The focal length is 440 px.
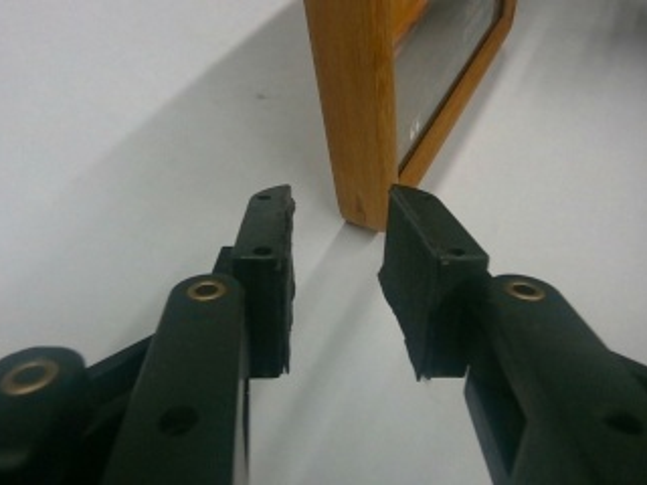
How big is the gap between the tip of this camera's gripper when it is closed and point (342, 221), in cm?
7.2

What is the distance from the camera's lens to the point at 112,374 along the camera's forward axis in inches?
2.68

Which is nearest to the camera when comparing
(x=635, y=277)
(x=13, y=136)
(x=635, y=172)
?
(x=13, y=136)

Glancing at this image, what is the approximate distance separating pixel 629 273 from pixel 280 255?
19.0 centimetres

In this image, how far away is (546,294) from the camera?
76 mm

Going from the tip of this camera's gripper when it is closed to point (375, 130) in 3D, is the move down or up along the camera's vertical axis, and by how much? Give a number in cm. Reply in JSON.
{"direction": "up", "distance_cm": 3.1}

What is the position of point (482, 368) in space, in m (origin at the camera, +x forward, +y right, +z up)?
(0.076, 0.027, -0.022)

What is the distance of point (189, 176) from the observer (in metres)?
0.172

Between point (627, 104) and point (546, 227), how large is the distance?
0.129 meters

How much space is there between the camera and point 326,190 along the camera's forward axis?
18.5cm

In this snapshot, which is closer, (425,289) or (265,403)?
(425,289)

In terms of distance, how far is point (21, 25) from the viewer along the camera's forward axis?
0.622 feet

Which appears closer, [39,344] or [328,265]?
[39,344]

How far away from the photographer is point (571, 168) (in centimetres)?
22.8

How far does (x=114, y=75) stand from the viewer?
0.188 m

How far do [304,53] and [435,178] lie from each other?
93 mm

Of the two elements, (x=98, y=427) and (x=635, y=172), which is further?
(x=635, y=172)

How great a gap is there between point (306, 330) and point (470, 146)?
0.420 feet

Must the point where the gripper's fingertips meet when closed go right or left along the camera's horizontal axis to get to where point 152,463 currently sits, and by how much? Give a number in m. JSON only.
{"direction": "left", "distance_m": 0.020}

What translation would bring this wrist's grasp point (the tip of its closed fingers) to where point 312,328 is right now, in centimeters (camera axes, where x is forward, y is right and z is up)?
(4.7, -0.6, -3.5)

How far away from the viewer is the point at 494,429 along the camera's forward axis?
6.9 cm

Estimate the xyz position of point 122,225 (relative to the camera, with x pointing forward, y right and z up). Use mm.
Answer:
(156, -73, 6)

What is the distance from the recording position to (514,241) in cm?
19.5

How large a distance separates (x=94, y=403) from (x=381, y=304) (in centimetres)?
11.6

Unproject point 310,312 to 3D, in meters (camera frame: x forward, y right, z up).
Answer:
(0.157, -0.005, -0.025)

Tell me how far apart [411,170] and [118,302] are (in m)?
0.121

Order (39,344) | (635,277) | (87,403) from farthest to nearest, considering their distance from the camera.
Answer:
(635,277), (39,344), (87,403)
